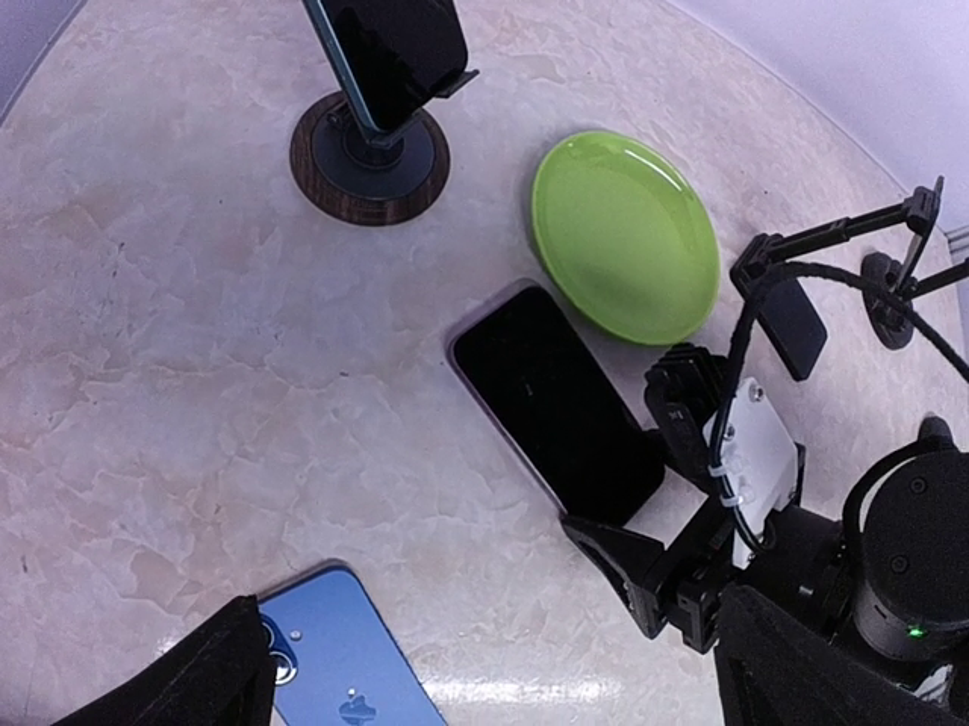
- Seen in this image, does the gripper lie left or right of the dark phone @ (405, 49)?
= right
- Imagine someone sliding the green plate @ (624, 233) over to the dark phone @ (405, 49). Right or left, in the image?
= left
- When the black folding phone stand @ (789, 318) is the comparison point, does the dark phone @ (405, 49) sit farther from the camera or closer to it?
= closer
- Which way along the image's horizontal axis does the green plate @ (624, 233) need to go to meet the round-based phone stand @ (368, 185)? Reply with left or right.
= left
